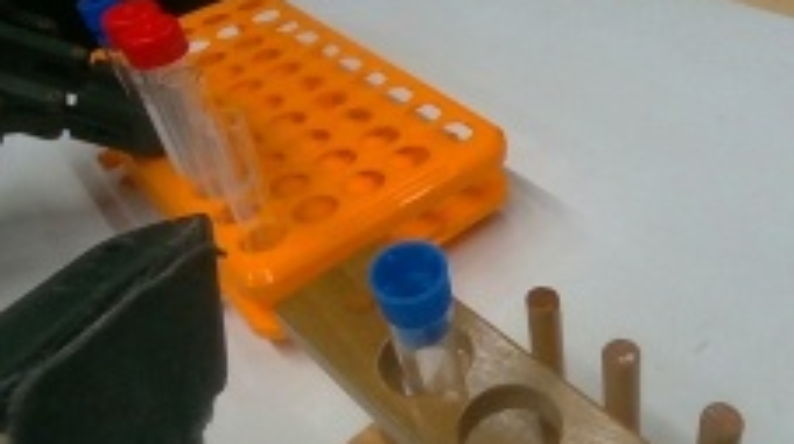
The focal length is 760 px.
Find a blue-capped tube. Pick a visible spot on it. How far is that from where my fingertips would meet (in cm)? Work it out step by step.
Where the fingertips would meet: at (573, 246), depth ≈ 11.2 cm
Blue-capped tube: at (407, 267), depth ≈ 16.0 cm
Ahead = object depth - fingertip depth = 16.0 - 11.2 = 4.8 cm
Right of the fingertips ≈ -3.1 cm
Down from the fingertips ≈ 0.7 cm
Total distance = √(ahead² + right² + down²) = √(4.8² + (-3.1)² + 0.7²) = 5.8 cm
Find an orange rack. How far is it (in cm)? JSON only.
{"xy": [376, 155], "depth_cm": 31.8}
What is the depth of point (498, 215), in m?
0.352
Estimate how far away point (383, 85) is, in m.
0.363
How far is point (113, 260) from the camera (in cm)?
7.4
